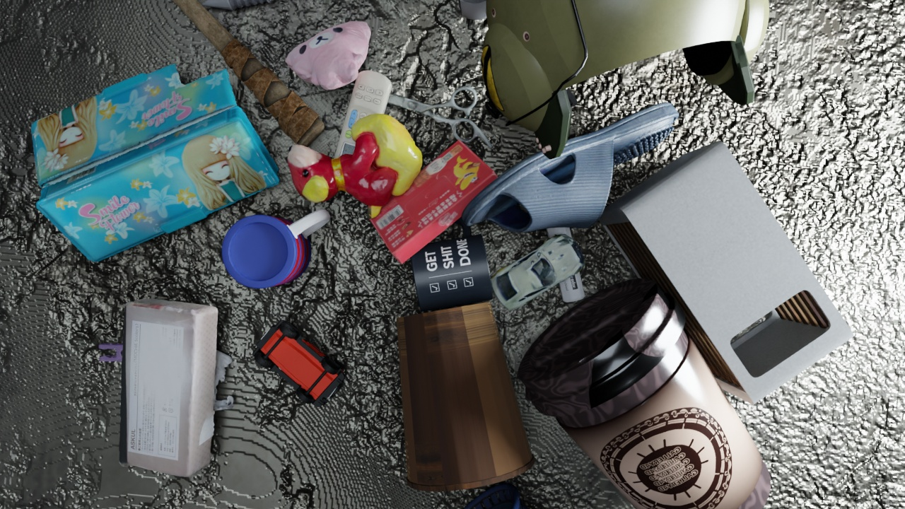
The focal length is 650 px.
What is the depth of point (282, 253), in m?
0.651
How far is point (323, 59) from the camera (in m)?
0.660
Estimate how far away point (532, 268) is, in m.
0.681
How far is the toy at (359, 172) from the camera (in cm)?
68.4
